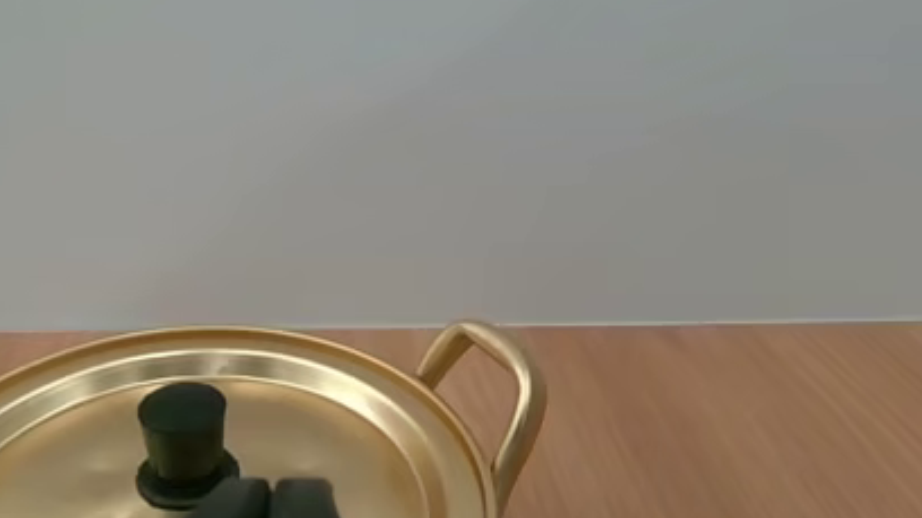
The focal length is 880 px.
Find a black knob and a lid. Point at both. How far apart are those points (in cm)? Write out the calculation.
Black knob: pixel (181, 417), depth ≈ 21.8 cm
Lid: pixel (16, 507), depth ≈ 22.8 cm
Gap across the image ≈ 5.2 cm
Depth gap = 22.8 - 21.8 = 1.0 cm
Total distance = √(gap across the image² + depth gap²) = √(5.2² + 1.0²) = 5.3 cm
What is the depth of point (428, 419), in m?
0.269
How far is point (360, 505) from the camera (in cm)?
24.3
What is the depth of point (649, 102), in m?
0.404
